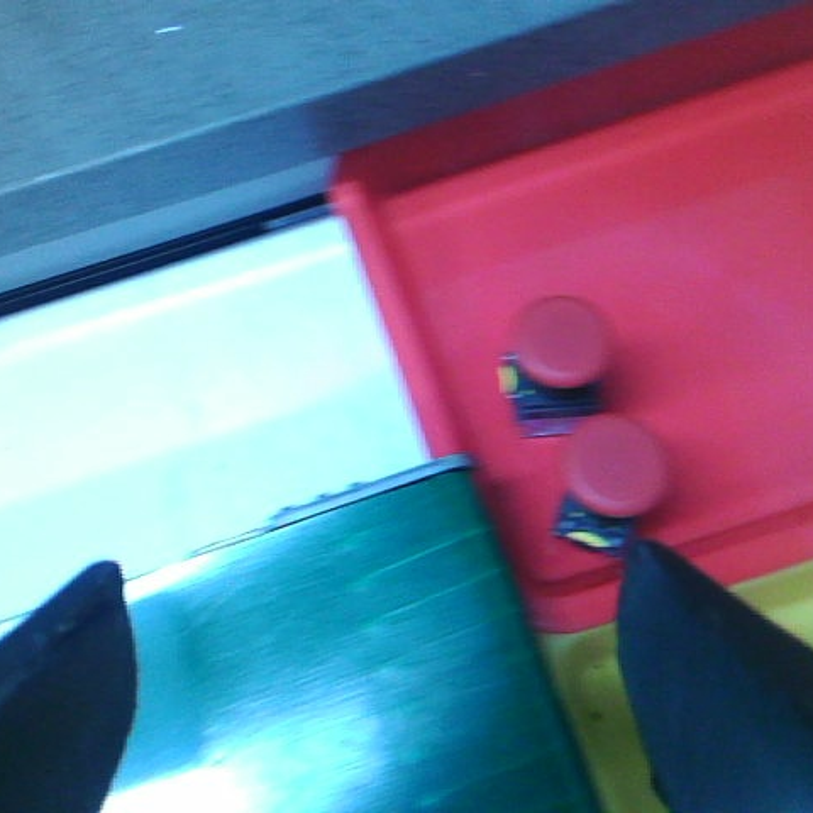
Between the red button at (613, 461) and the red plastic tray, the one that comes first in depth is the red button.
